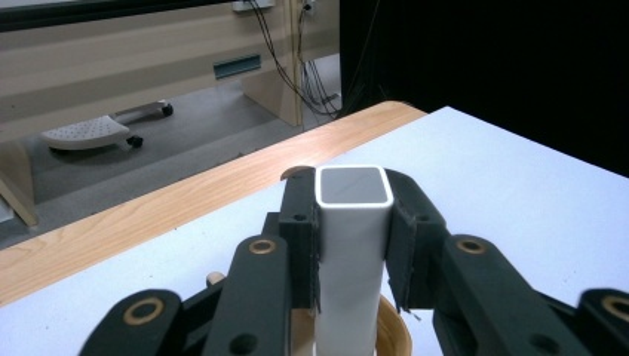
Question: What is the distance between the camera and the upright white square tube located at (355, 245)?
Answer: It's about 9.1 cm away.

Question: Quick one: depth of the spot at (58, 149)?
Answer: Its depth is about 145.8 cm.

Question: Which is farther from the spot the photo was taken from, the spot at (106, 55) or the spot at (70, 334)?
Answer: Farther: the spot at (106, 55)

